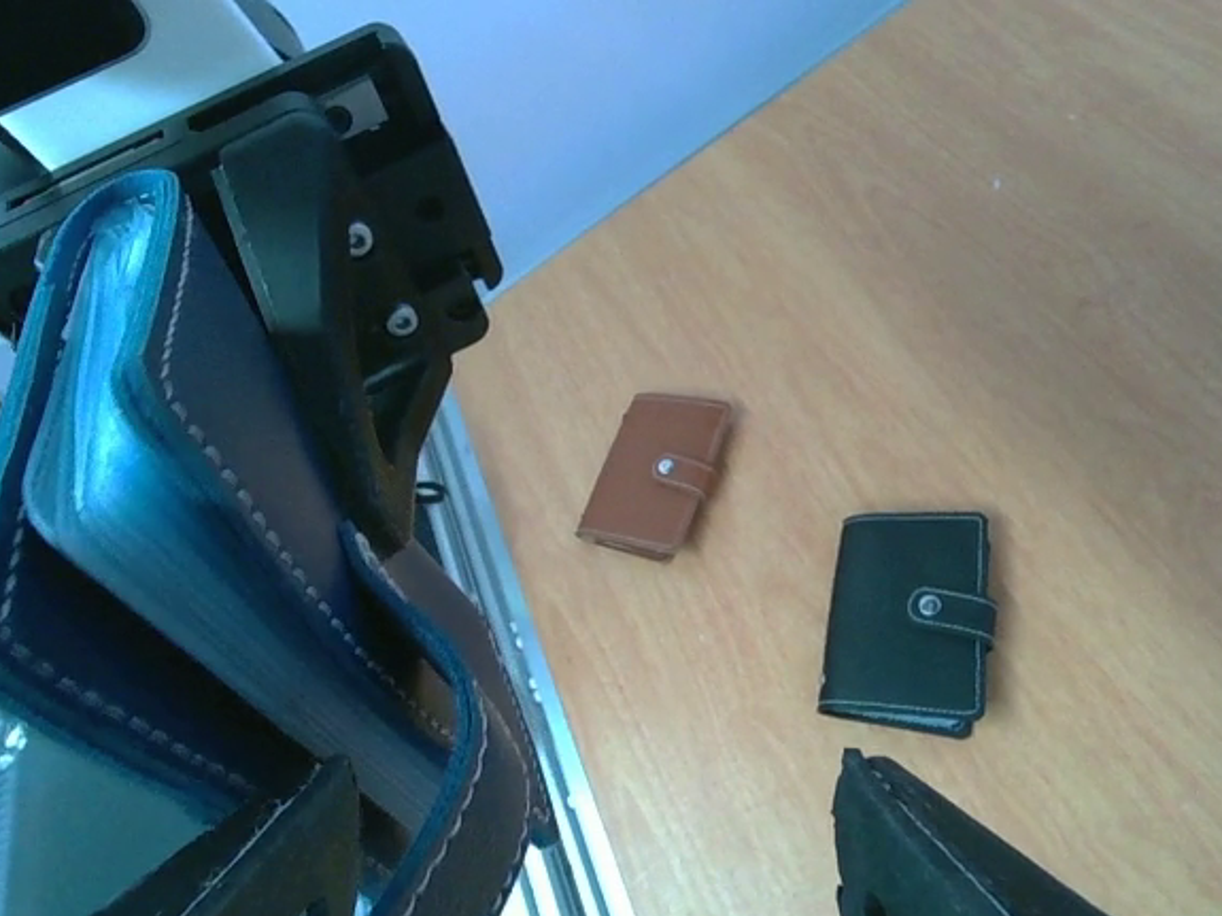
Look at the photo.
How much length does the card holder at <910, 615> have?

10.7 cm

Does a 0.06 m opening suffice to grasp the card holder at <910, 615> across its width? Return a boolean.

False

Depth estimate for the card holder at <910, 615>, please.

40.4 cm

